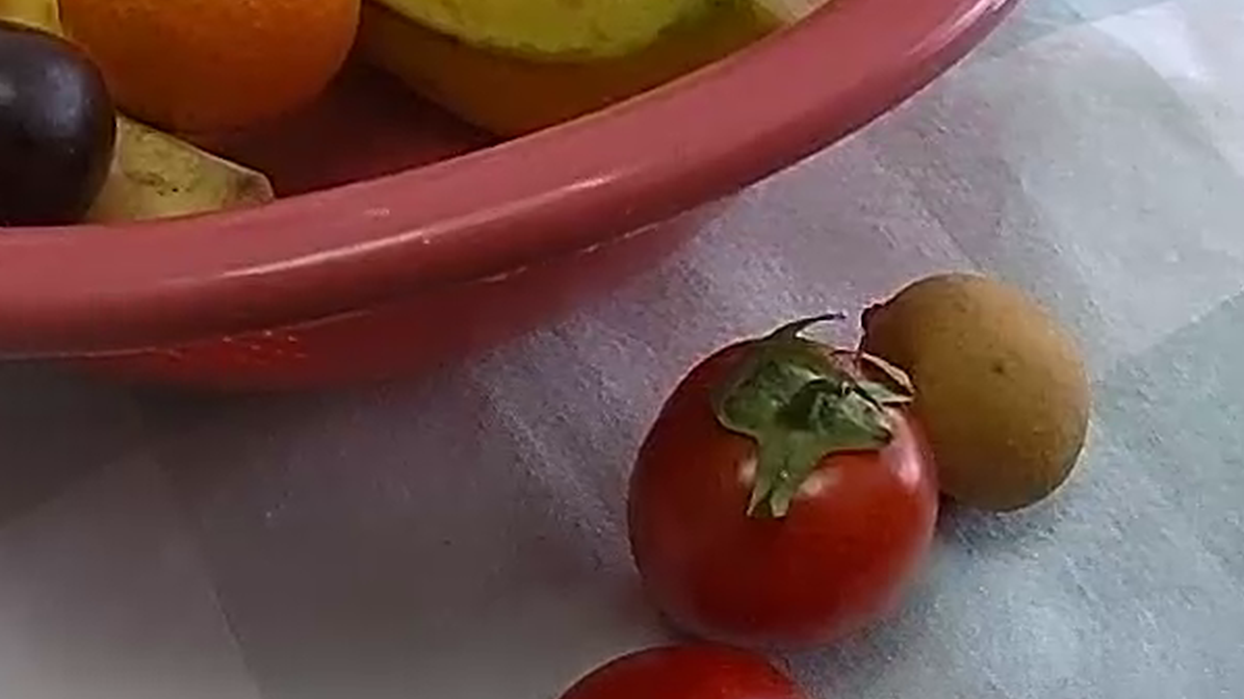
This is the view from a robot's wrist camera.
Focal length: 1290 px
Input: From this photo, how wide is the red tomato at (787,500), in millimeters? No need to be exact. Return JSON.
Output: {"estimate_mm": 32}
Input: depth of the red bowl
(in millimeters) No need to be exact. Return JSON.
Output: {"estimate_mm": 96}
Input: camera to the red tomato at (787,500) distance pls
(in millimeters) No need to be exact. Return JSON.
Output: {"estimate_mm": 124}
